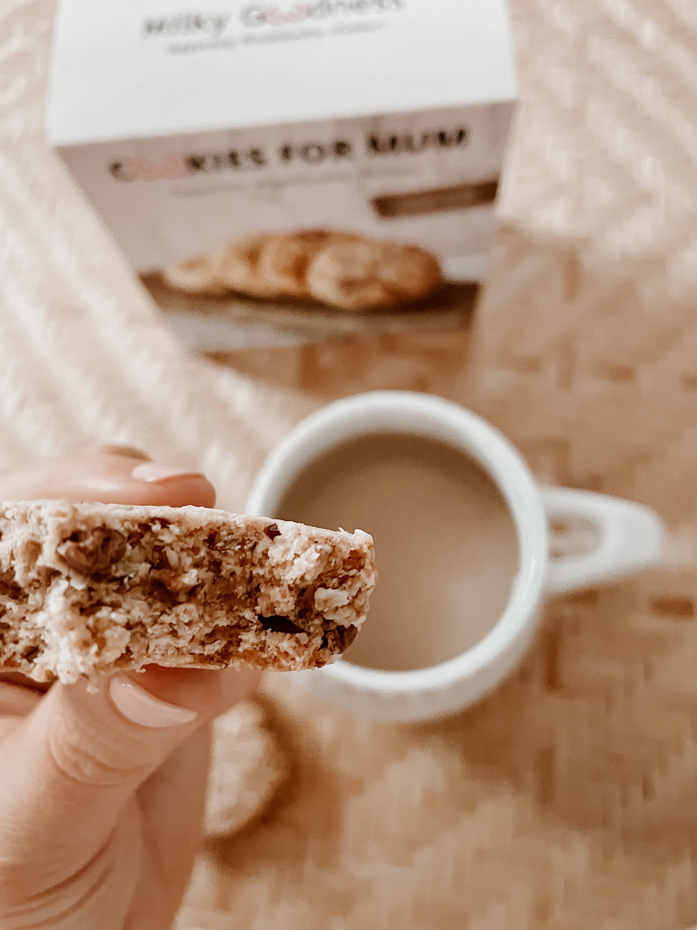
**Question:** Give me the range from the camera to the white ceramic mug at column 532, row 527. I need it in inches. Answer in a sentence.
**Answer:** The range from the camera to the white ceramic mug at column 532, row 527 is 11.7 inches.

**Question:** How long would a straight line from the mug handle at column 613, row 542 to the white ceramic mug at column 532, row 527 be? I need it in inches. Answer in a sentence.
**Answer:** The Euclidean distance from the mug handle at column 613, row 542 to the white ceramic mug at column 532, row 527 measures 1.1 inches.

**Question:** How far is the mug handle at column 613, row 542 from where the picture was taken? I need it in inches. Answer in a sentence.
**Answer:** The camera is separated from the mug handle at column 613, row 542 by 12.0 inches.

